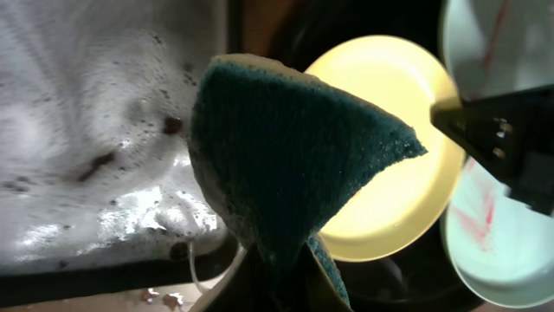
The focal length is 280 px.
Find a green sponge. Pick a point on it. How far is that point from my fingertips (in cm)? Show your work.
Where the fingertips would meet: pixel (276, 256), depth: about 9.5 cm
Green sponge: pixel (286, 147), depth: about 8.2 cm
Forward = object depth - fingertip depth = 8.2 - 9.5 = -1.3 cm
Right of the fingertips: about 0.3 cm
Down from the fingertips: about -3.6 cm
Distance = sqrt(forward^2 + right^2 + down^2) = sqrt((-1.3)^2 + 0.3^2 + (-3.6)^2) = 3.8 cm
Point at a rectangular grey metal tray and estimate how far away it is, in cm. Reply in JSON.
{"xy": [87, 130], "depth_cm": 17.9}
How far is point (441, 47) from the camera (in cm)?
24.2
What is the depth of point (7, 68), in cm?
16.3
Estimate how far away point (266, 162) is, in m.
0.082
